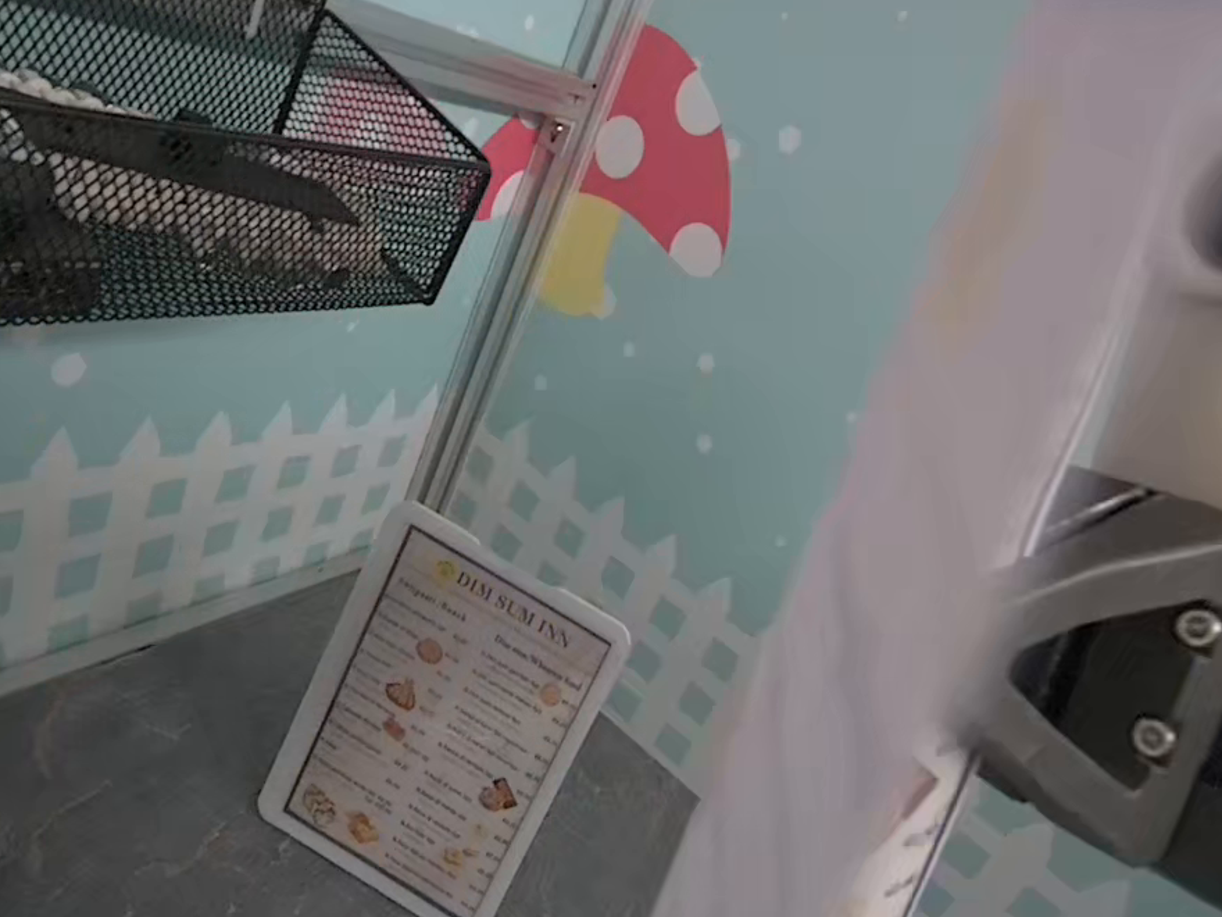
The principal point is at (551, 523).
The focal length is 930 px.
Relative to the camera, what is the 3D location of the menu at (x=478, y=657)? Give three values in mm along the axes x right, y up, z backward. (-55, -84, -568)
